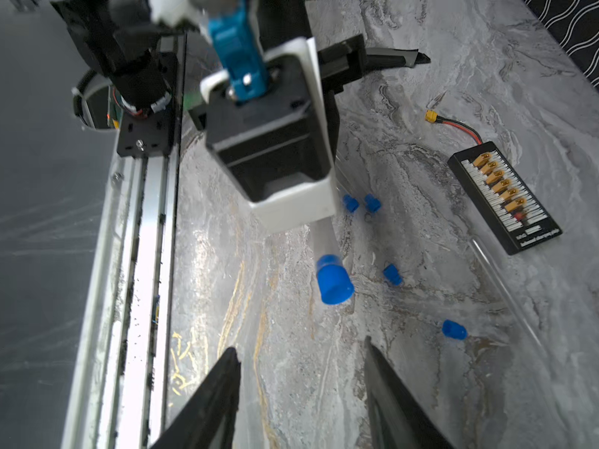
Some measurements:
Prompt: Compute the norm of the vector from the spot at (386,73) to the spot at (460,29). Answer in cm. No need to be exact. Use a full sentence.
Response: Going straight from the spot at (386,73) to the spot at (460,29) covers 22cm.

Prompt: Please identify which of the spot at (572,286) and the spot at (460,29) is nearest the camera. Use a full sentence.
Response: Of the spot at (572,286) and the spot at (460,29), the one in front from the camera's view is the spot at (572,286).

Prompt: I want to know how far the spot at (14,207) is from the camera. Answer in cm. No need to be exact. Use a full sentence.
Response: The range from the camera to the spot at (14,207) is 32cm.

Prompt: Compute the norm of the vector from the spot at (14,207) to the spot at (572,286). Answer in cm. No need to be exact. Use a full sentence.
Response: The straight-line distance between the spot at (14,207) and the spot at (572,286) is 70cm.

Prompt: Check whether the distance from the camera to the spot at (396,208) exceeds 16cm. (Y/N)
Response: Y

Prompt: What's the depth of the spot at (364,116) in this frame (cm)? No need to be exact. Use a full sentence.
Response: The distance from the camera to the spot at (364,116) is 40cm.

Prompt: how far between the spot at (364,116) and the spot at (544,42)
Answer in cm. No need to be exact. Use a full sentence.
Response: Measured point to point, the spot at (364,116) and the spot at (544,42) are 44cm apart.

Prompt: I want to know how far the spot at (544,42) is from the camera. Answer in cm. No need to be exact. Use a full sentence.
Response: The distance between the camera and the spot at (544,42) comes out to 49cm.

